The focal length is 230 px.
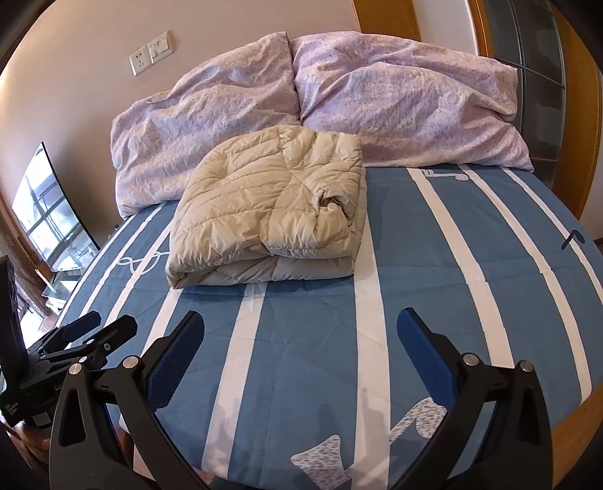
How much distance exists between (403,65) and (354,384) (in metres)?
0.540

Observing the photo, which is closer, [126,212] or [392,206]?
[392,206]

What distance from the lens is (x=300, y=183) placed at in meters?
0.278

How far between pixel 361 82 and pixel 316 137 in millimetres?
173

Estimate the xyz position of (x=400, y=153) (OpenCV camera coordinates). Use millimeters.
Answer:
(209, -190, 429)

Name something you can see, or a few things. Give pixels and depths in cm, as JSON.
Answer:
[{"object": "rumpled lilac duvet", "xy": [339, 98], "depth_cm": 40.8}]

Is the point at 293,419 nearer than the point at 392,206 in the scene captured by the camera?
Yes

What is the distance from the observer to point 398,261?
257 mm

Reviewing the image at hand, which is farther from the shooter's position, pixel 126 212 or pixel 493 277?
pixel 126 212

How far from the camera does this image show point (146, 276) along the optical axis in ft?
1.141

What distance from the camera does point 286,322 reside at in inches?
9.10

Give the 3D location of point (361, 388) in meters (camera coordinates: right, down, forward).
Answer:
(0.050, 0.119, 0.163)

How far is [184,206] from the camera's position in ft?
1.049

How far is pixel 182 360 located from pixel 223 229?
16.6 cm

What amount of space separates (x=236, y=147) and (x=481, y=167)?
0.526m

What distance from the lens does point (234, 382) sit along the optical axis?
189mm

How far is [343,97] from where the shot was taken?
1.328 ft

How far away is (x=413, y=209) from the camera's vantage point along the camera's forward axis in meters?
0.324
